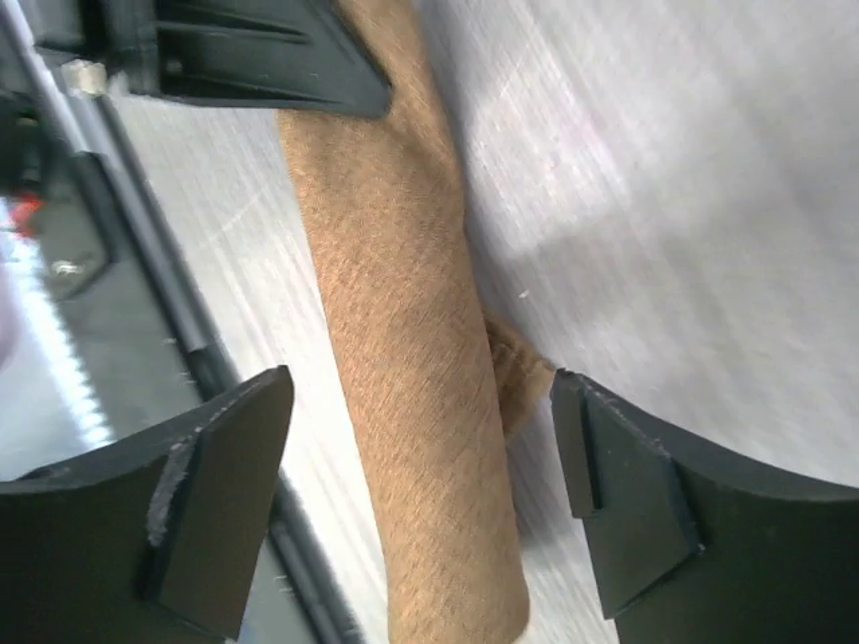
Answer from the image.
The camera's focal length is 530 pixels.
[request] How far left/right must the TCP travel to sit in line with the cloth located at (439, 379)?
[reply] 0.006 m to the right
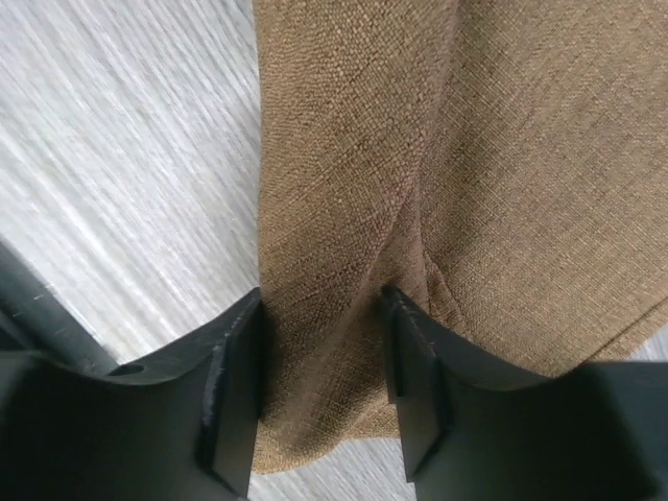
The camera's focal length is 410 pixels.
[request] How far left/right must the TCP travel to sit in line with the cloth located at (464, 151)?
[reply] 0.046 m to the right
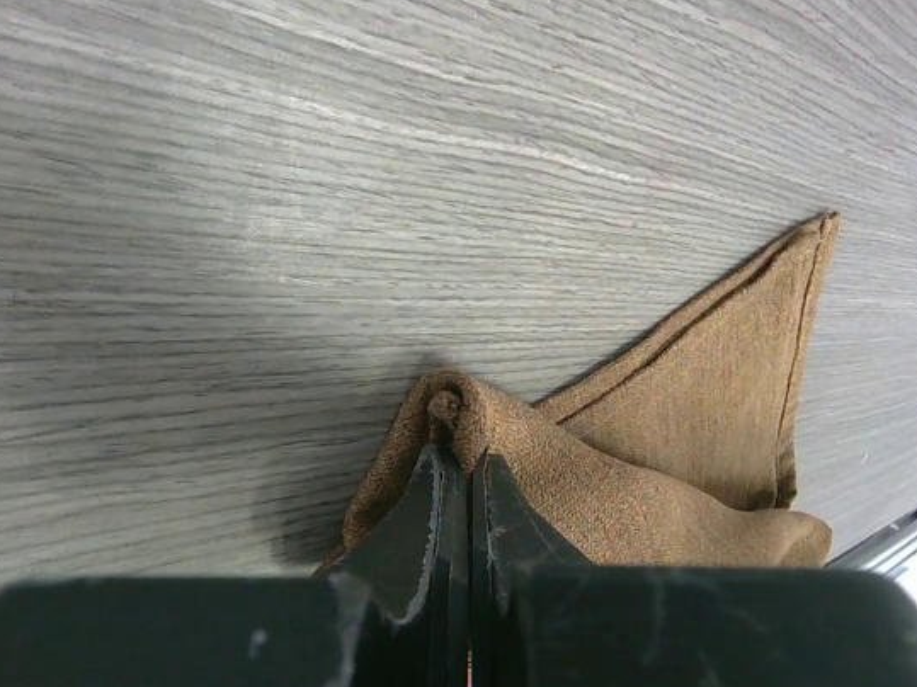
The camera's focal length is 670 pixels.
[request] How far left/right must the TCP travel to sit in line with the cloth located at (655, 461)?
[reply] 0.062 m to the right
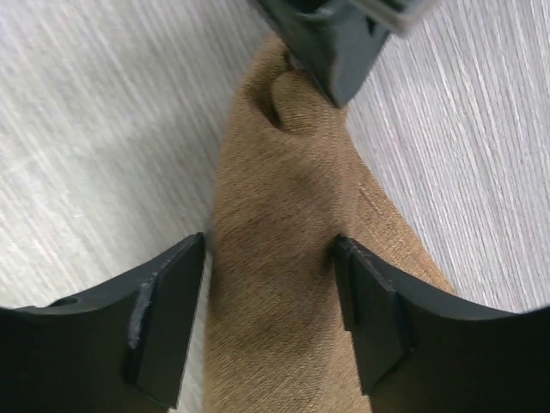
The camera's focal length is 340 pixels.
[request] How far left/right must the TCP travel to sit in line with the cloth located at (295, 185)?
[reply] 0.010 m to the right
